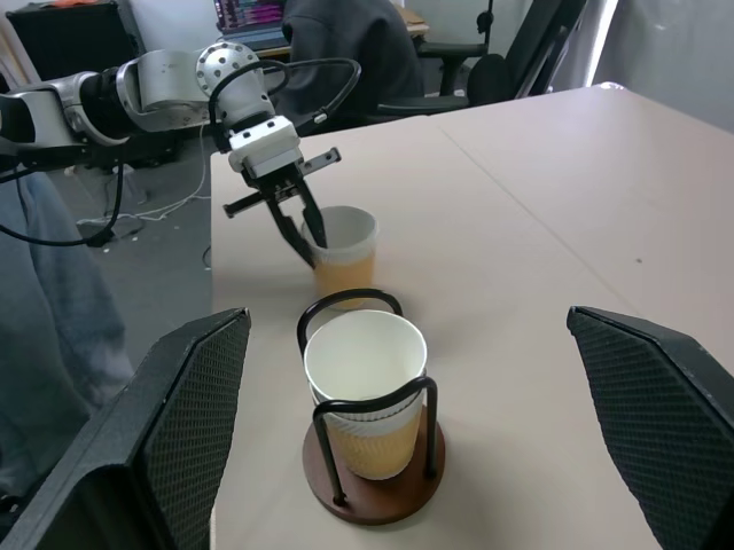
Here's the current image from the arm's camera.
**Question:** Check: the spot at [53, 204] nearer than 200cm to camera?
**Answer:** Yes

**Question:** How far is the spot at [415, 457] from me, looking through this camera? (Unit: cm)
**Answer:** 32cm

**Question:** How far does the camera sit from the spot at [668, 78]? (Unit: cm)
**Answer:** 89cm

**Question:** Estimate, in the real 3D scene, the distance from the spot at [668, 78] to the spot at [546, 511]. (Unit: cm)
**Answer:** 95cm

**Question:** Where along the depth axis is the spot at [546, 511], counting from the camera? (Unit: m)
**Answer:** 0.29m

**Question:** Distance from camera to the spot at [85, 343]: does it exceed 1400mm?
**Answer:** No

